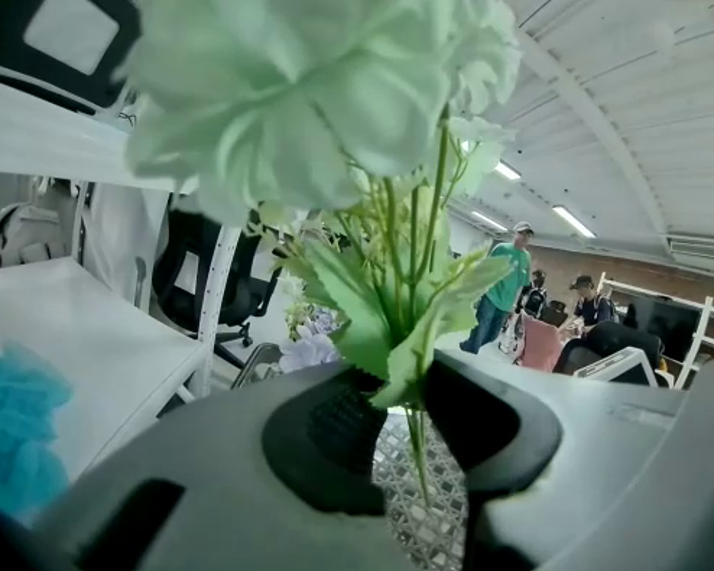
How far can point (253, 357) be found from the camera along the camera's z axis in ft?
1.732

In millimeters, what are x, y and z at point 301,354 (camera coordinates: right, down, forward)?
(-54, 67, 211)

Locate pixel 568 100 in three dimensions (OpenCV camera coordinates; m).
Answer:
(1.619, -1.421, 0.819)

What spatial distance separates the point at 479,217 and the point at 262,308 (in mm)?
4161

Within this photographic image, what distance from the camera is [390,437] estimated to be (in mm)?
439

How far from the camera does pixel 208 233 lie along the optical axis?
2.514 feet

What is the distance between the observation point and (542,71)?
29.68 inches

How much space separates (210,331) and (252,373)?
0.177 m

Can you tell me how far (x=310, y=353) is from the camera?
0.210 meters

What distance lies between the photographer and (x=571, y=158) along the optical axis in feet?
5.116

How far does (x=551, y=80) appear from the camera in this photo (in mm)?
772

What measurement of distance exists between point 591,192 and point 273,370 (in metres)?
4.073

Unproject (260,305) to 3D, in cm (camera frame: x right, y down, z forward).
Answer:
(-50.4, 11.3, 114.6)

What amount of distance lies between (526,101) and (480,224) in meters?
2.758

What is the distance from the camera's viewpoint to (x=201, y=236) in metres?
0.770

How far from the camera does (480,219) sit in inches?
147.47

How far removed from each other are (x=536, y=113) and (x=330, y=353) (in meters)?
2.773

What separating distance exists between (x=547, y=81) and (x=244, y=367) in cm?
235.6
